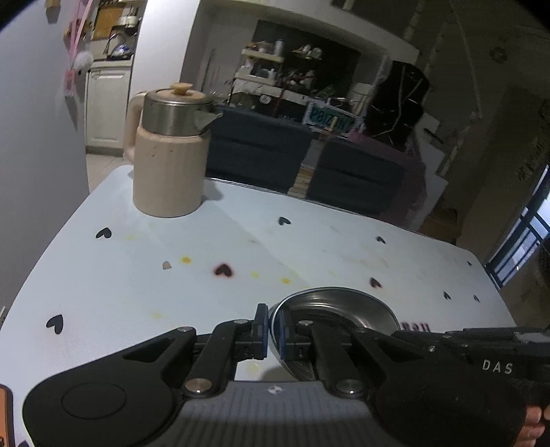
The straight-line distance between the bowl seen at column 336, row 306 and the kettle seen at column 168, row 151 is 322 mm.
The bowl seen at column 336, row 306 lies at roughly 199 mm from the camera.
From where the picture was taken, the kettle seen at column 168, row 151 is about 346 mm away.
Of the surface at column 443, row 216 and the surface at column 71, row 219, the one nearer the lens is the surface at column 71, row 219.
